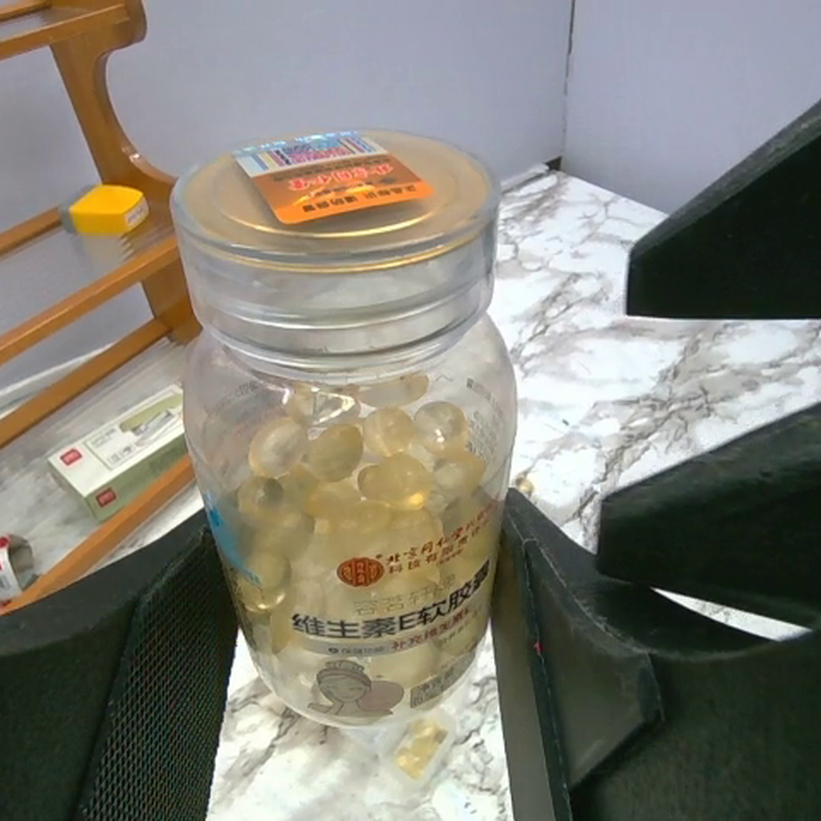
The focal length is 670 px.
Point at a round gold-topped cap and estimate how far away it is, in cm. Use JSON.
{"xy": [218, 204], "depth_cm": 7.3}
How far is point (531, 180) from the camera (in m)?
0.859
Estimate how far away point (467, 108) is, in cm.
78.4
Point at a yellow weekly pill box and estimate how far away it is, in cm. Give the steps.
Location: (105, 209)
Opposite edges: (60, 209), (147, 209)
Size in the image = 147 - 60 = 87 px
True size ≈ 6.1 cm
Depth = focal length × true size / size in the image = 670 × 6.1 / 87 = 47.0 cm
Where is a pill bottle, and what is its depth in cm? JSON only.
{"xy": [351, 394], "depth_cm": 8.0}
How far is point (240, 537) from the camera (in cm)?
9.5
